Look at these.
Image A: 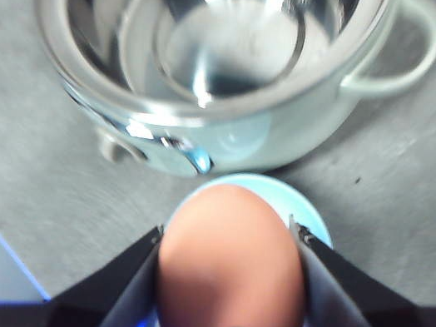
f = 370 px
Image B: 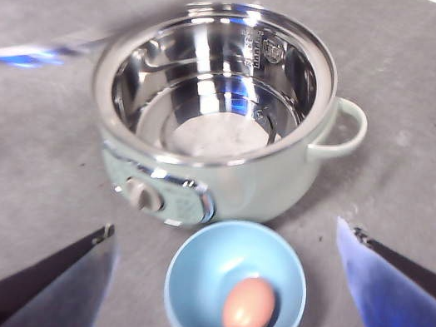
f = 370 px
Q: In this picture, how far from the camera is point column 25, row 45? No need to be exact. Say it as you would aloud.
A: sixty-two centimetres
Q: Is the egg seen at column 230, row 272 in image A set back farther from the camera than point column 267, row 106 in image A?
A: no
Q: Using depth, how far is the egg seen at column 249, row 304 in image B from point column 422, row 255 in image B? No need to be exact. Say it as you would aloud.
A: twenty centimetres
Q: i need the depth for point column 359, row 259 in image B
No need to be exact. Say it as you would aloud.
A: twelve centimetres
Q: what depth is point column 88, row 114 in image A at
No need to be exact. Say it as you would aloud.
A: twenty-five centimetres
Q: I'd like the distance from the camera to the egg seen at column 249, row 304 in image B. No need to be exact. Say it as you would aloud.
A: thirty-three centimetres
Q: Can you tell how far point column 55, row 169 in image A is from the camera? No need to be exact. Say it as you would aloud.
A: thirty-six centimetres
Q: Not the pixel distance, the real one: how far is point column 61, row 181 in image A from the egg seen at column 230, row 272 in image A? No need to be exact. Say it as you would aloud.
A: thirty centimetres
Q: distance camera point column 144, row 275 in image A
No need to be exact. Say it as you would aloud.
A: ten centimetres
